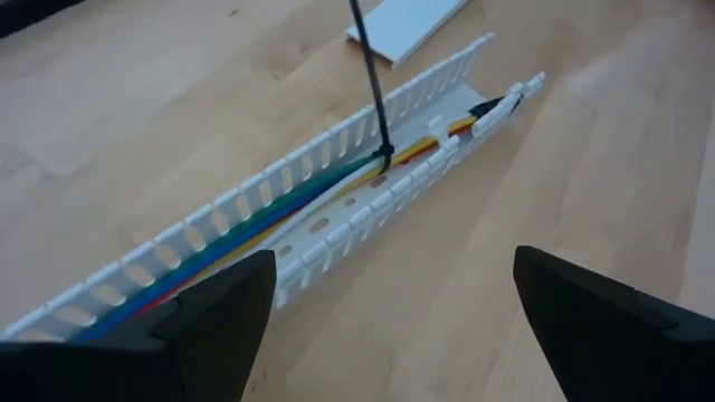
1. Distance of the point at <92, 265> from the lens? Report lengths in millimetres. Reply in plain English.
Looking through the camera, the point at <92, 265> is about 188 millimetres away.
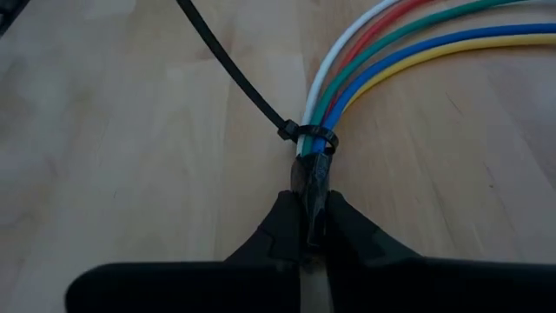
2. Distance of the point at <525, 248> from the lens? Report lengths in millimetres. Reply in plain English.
Looking through the camera, the point at <525, 248> is about 101 millimetres away.
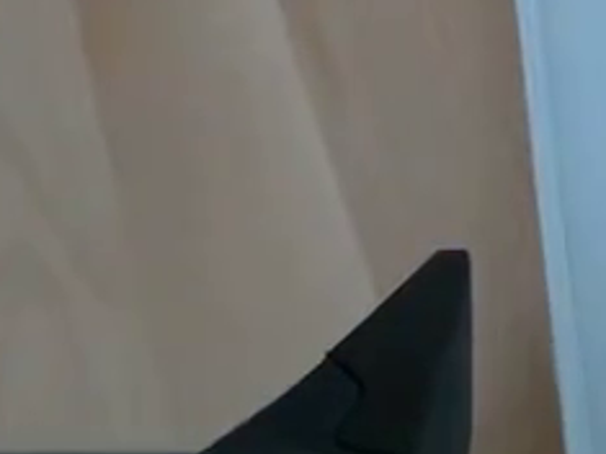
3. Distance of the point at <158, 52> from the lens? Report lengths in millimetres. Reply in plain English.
Looking through the camera, the point at <158, 52> is about 185 millimetres away.
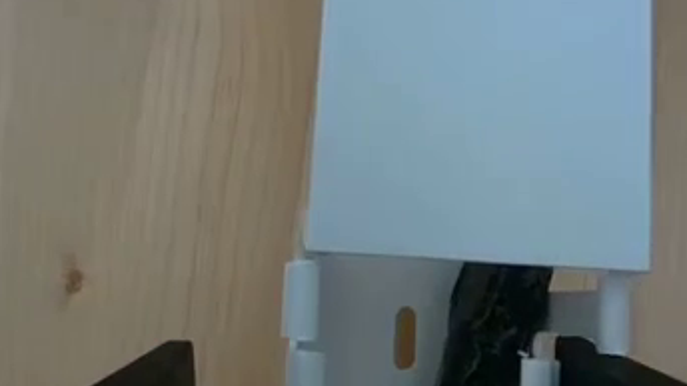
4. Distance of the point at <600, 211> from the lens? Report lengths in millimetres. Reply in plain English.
Looking through the camera, the point at <600, 211> is about 88 millimetres away.
